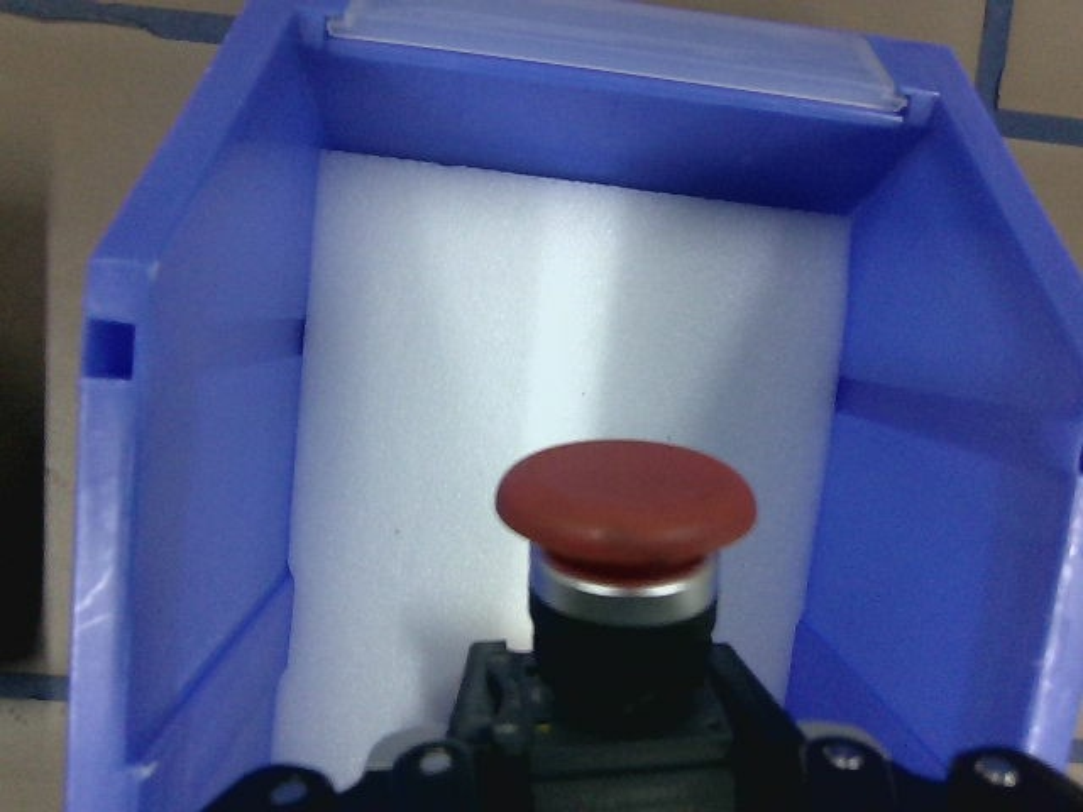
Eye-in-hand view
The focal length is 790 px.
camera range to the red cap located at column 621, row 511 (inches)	5
